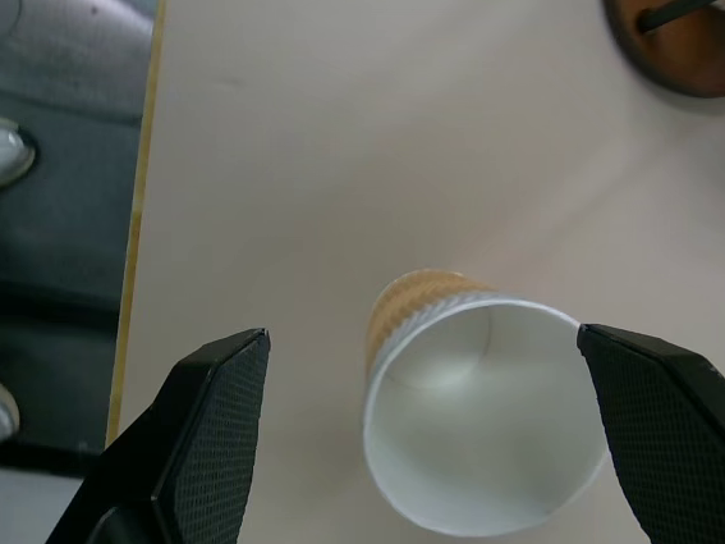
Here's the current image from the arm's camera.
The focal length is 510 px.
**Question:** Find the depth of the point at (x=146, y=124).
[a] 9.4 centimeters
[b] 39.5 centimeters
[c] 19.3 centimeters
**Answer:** [c]

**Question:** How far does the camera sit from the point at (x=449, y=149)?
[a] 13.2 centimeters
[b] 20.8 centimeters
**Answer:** [b]

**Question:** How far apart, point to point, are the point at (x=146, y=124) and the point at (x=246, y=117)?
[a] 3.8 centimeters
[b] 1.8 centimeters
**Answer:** [a]

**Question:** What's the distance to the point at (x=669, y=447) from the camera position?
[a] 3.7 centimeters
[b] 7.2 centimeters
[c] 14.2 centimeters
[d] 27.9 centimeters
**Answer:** [b]

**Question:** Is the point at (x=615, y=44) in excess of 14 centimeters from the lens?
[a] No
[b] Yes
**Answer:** [b]

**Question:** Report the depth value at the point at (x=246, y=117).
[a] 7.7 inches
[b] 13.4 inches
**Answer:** [a]

